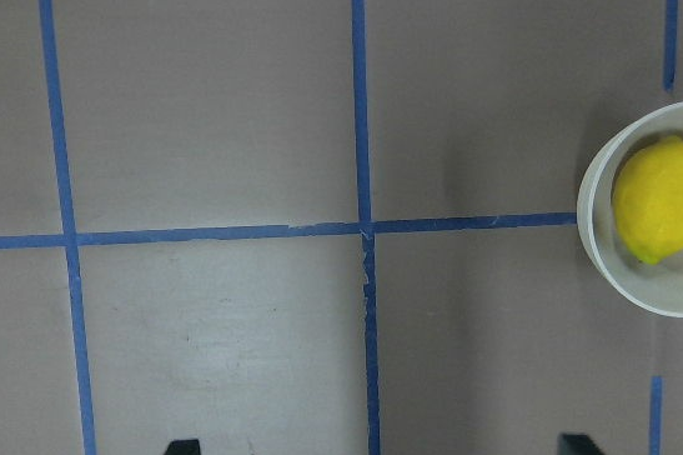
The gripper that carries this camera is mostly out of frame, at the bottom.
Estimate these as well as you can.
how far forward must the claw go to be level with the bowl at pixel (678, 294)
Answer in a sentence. The bowl at pixel (678, 294) is 27.4 cm ahead.
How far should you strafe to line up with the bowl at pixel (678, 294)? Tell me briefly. 24.5 cm right, approximately.
